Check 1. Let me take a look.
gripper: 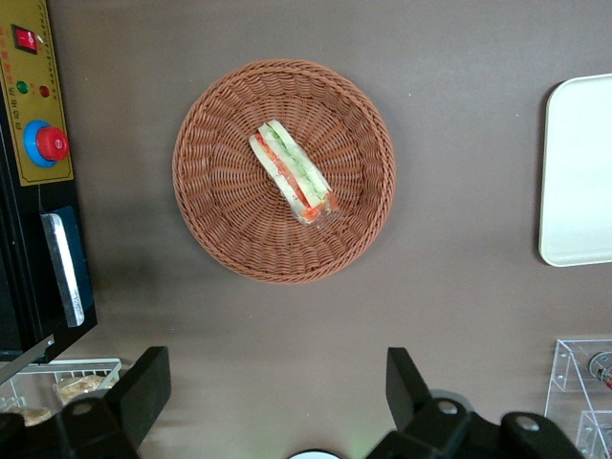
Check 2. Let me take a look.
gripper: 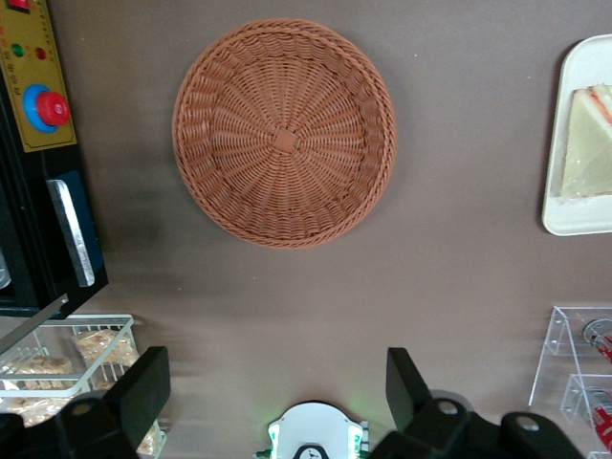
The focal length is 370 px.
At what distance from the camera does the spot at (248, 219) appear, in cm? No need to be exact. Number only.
55
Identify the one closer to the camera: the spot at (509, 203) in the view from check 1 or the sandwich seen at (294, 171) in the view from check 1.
sandwich seen at (294, 171) in the view from check 1
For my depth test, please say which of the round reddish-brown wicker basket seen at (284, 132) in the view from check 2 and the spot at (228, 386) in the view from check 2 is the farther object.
spot at (228, 386) in the view from check 2
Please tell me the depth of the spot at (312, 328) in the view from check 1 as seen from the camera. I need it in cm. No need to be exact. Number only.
60
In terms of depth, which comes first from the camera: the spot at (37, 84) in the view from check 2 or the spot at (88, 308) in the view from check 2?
spot at (37, 84) in the view from check 2
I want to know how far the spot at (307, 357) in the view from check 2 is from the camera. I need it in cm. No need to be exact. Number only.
68
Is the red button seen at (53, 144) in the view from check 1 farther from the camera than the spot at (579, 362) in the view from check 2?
No
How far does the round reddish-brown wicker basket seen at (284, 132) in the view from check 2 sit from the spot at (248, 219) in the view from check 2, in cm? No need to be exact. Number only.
14
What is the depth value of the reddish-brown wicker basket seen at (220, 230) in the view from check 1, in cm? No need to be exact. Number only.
54
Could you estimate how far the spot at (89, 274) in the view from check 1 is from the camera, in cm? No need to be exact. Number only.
58
